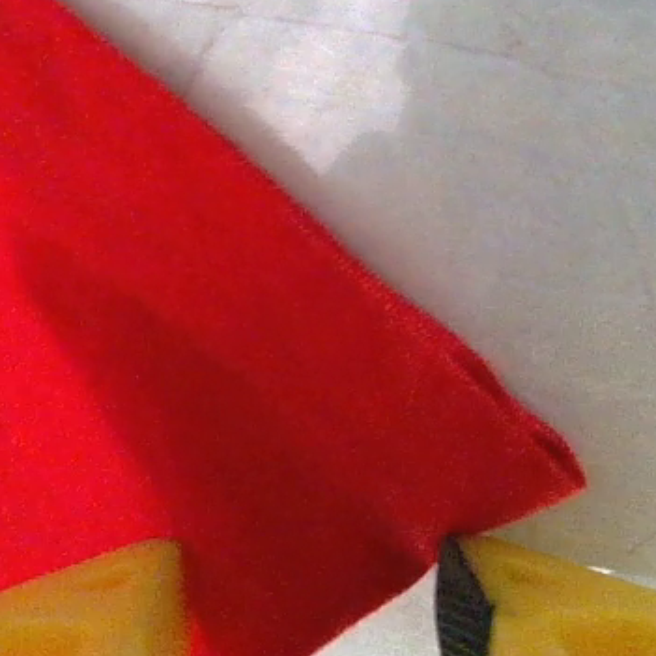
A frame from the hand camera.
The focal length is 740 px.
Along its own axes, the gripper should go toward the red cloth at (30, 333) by 1.5 in left and 0.9 in up.
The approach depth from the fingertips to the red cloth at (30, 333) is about 0.8 in.
